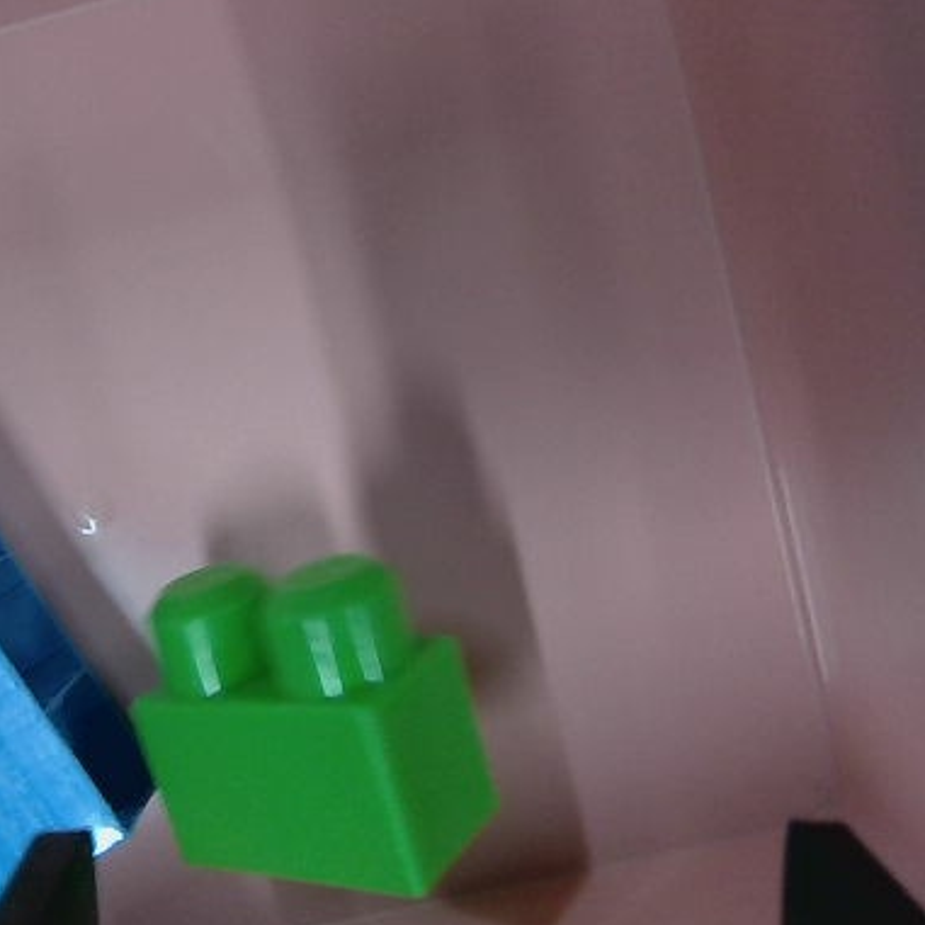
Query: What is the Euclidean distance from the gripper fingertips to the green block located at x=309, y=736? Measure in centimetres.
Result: 6.3
